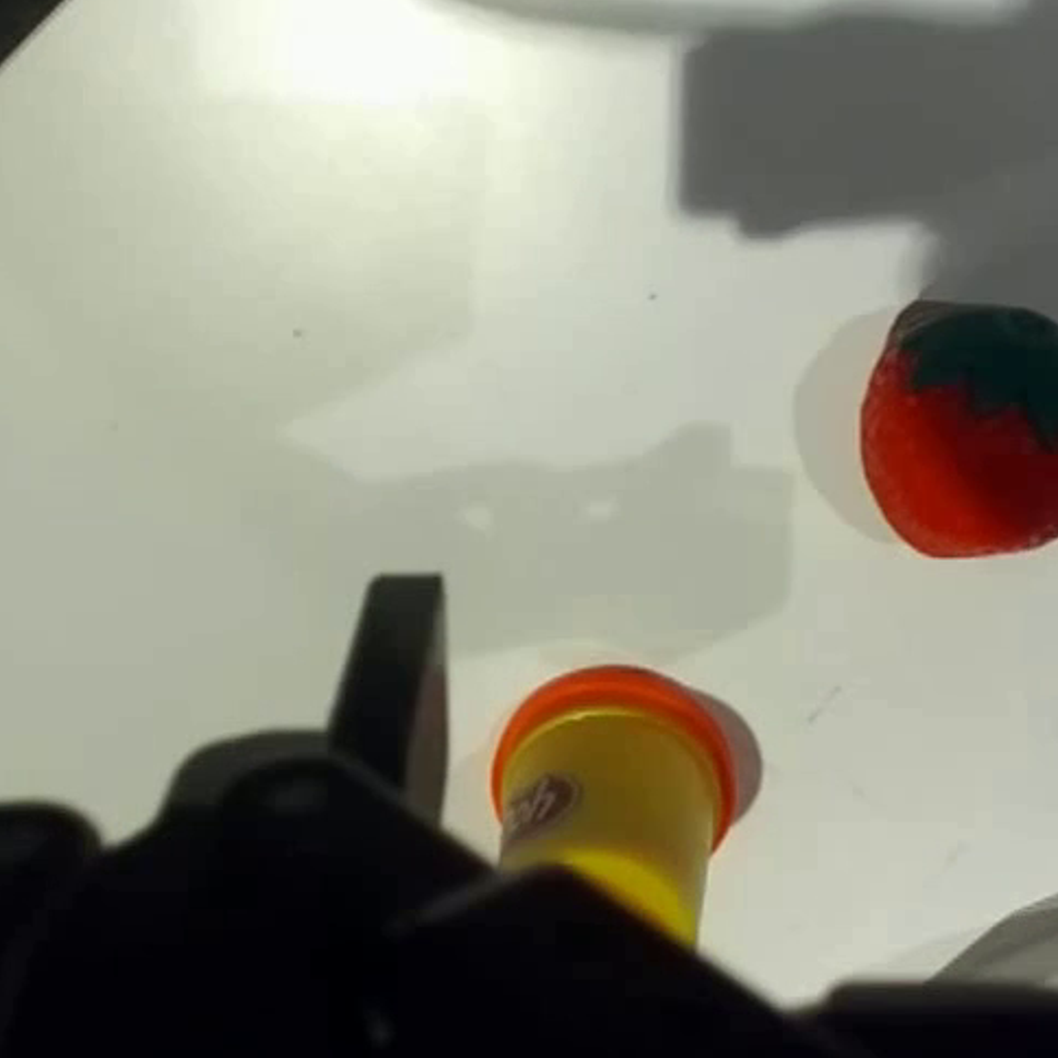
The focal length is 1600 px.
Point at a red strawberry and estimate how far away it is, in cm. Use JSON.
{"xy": [995, 405], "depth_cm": 26.5}
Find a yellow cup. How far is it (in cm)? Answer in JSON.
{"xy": [617, 770], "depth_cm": 31.0}
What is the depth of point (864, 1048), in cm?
8.7
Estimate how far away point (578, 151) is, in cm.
29.7
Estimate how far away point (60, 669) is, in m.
0.347
